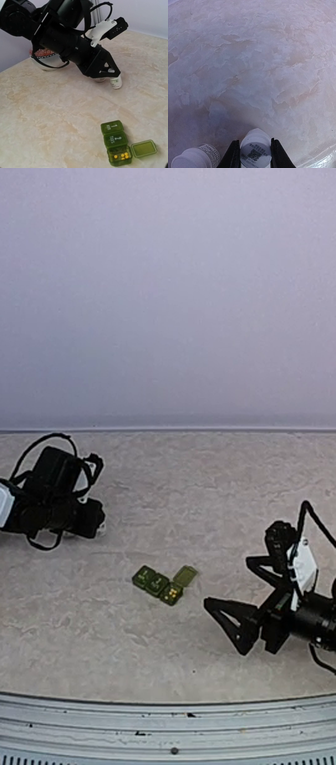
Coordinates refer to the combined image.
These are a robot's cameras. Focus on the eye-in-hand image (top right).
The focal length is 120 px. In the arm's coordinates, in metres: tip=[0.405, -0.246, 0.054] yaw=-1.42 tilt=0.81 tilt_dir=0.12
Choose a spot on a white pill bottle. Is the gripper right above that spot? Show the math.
White pill bottle: pixel (255, 152)
Going straight down, the gripper lands at: (255, 145)
Offset right in the picture ≈ 0.000 m
Offset up in the picture ≈ -0.003 m
Picture right, in the arm's axes = (cos(yaw), sin(yaw)) = (cos(-1.42), sin(-1.42)) = (0.150, -0.989)
Picture up, in the arm's axes = (-sin(yaw), cos(yaw)) = (0.989, 0.150)
Move = offset right × picture right + offset up × picture up = 0.000 × (0.150, -0.989) + (-0.003) × (0.989, 0.150) = (-0.003, 0.000) m
Target = tip + move = (0.405, -0.246) + (-0.003, 0.000) = (0.402, -0.246) m
Distance to move = √((-0.003)² + 0.000²) = 0.003 m
Lined up (within 0.02 m)? 0.003 < 0.02, so yes
